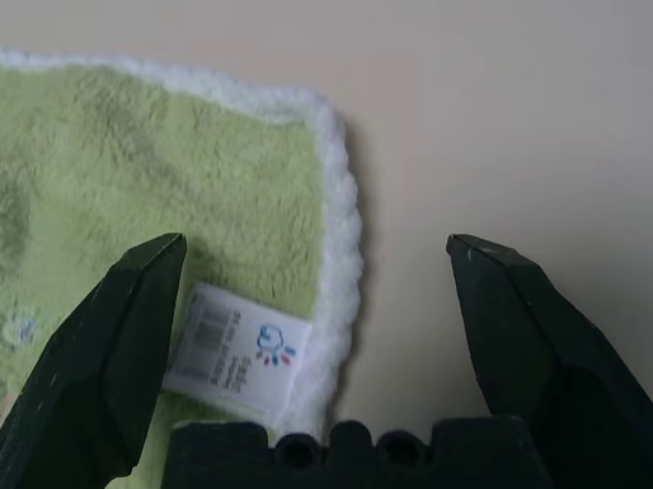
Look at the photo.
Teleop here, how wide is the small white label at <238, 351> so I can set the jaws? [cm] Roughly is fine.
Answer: It measures about 3cm.
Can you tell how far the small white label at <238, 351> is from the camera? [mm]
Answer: 131mm, roughly.
